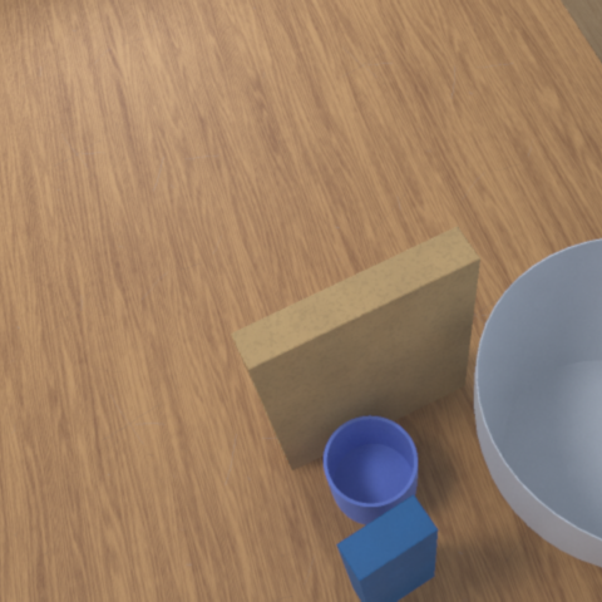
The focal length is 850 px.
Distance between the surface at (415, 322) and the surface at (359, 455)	0.20 m
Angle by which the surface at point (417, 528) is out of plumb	90 deg
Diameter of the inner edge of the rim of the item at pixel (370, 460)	0.08 m
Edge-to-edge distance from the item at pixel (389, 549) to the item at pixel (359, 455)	0.03 m
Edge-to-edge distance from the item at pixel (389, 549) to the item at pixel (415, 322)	0.12 m
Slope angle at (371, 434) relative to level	89 deg
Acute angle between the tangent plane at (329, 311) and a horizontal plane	0 deg
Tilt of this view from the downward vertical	29 deg
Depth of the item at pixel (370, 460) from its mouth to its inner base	0.06 m
